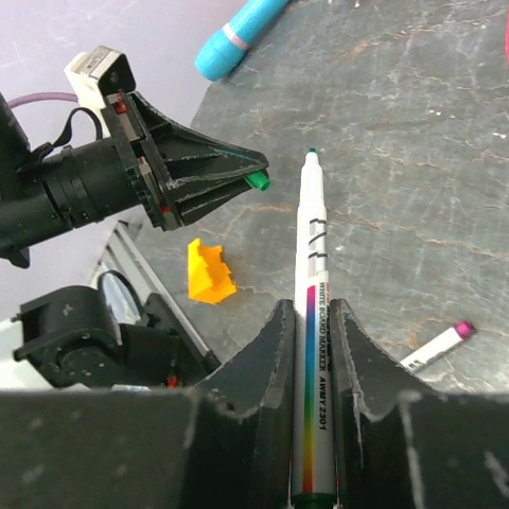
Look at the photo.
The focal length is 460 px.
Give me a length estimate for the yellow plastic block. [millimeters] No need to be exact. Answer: 62 mm
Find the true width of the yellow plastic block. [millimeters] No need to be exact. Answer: 42 mm
